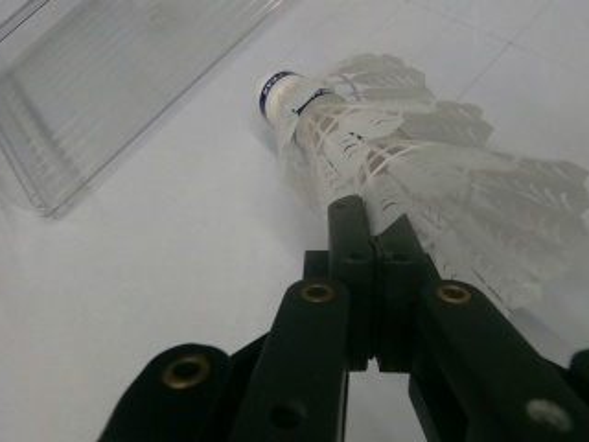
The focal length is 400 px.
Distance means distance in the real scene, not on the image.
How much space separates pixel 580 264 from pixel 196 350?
0.389 ft

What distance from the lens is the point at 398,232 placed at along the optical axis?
9.0 centimetres

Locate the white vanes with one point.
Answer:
[455, 197]

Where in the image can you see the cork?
(280, 91)

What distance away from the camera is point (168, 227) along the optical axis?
7.62 inches

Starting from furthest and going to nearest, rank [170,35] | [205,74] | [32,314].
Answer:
[170,35], [205,74], [32,314]

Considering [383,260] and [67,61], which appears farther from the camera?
[67,61]

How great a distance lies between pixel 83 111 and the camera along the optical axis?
0.827 feet

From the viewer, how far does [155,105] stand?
9.11 inches

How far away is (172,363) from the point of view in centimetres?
6.1

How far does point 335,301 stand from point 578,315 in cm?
9.8

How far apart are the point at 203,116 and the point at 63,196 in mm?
87

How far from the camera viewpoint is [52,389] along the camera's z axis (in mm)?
180

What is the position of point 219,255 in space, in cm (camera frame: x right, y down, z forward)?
(-3.2, 1.5, 17.7)

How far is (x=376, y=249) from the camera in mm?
85

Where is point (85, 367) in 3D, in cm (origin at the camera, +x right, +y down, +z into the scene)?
(-8.9, 6.3, 17.9)

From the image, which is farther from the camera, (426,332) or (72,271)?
(72,271)

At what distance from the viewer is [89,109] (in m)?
0.251

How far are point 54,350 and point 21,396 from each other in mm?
22
